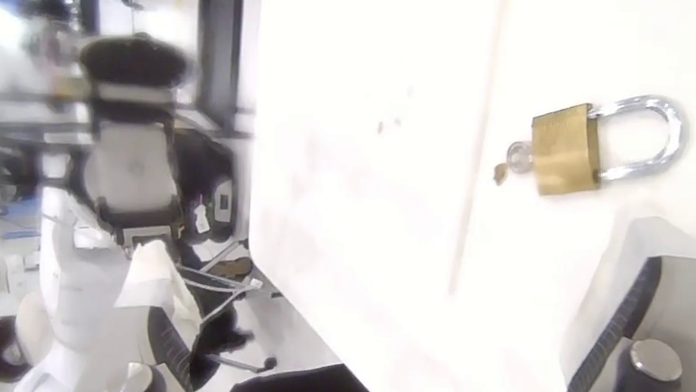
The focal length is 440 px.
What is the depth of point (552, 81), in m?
0.247
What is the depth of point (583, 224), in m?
0.240
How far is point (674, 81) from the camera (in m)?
0.198
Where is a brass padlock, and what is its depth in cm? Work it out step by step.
Pixel: (561, 152)
Edge pixels: (506, 159), (685, 131)
Apparent size = √((685 - 506)² + (159 - 131)²) = 181 px
Physical size ≈ 9.9 cm
Distance = focal length · physical size / apparent size = 440 · 9.9 / 181 = 24.1 cm
